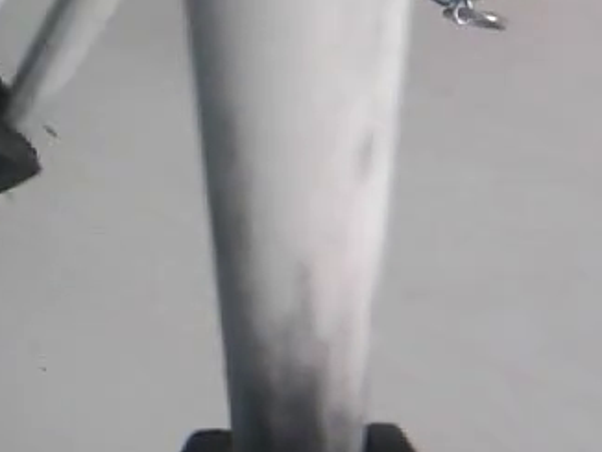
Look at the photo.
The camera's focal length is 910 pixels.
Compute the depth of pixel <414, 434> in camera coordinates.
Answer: around 33.0 centimetres
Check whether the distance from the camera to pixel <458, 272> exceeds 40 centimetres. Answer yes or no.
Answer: no
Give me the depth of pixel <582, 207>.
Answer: around 31.2 centimetres
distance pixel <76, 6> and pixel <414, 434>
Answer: around 20.4 centimetres
